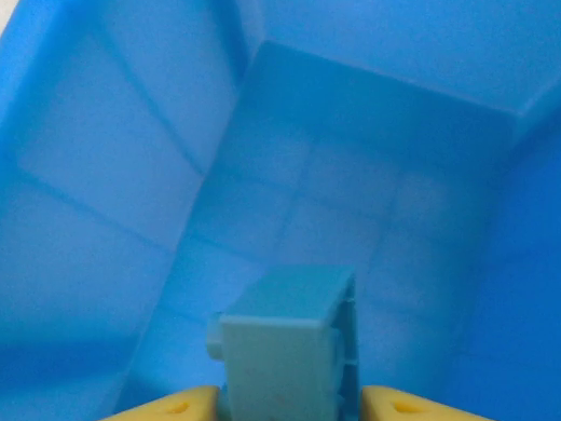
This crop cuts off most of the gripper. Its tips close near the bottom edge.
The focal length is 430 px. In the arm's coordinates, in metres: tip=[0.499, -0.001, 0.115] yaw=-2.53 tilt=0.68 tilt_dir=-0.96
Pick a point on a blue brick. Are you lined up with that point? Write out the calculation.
Blue brick: pixel (288, 334)
Where the gripper would land, going straight down: (290, 409)
Error right in the image: about 0.000 m
Error up in the image: about 0.014 m
Image right, in the arm's axes = (cos(yaw), sin(yaw)) = (cos(-2.53), sin(-2.53)) = (-0.819, -0.574)
Image up, in the arm's axes = (-sin(yaw), cos(yaw)) = (0.574, -0.819)
Move = error right * image right + error up * image up = 0.000 * (-0.819, -0.574) + 0.014 * (0.574, -0.819) = (0.008, -0.011) m
Target = tip + move = (0.499, -0.001) + (0.008, -0.011) = (0.507, -0.012) m
Length of the move = sqrt(0.008^2 + (-0.011)^2) = 0.014 m
Lined up (within 0.02 m)? 0.014 < 0.02, so yes
